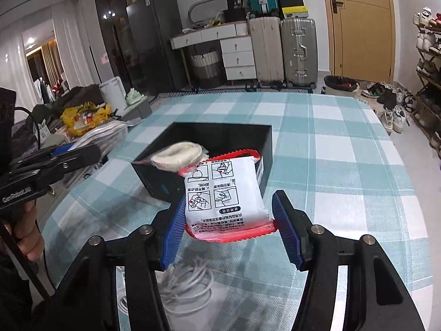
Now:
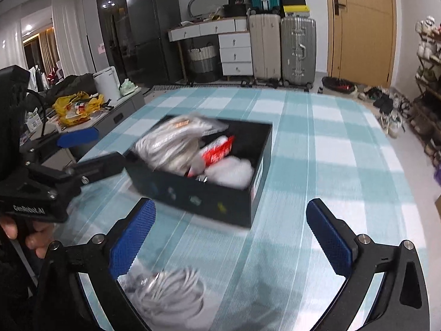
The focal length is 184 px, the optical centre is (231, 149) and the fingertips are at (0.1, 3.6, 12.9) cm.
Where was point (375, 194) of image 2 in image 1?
[374, 187]
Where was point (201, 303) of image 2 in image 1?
[209, 292]
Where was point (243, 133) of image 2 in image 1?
[245, 135]
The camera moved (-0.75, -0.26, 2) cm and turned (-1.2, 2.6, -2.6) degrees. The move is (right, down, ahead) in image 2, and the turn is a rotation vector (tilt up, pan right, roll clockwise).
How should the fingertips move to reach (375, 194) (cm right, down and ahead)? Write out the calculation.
Match in image 1: (374, 187)
Lens distortion: too large to triangulate
Depth ≈ 20.7 cm
Right of the camera ≈ 21.6 cm
Down from the camera ≈ 6.7 cm
Offset = (right, down, depth) - fingertips = (21.6, 6.7, 20.7) - (0.1, 3.6, 12.9) = (21.5, 3.1, 7.8) cm
Between the fingers? no
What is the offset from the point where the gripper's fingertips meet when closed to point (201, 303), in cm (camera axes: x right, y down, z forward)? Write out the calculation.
Match in image 1: (209, 292)
Lens distortion: too large to triangulate
Depth ≈ 13.3 cm
Right of the camera ≈ -3.0 cm
Down from the camera ≈ 15.4 cm
Offset = (right, down, depth) - fingertips = (-3.0, 15.4, 13.3) - (0.1, 3.6, 12.9) = (-3.1, 11.8, 0.4) cm
Between the fingers? no
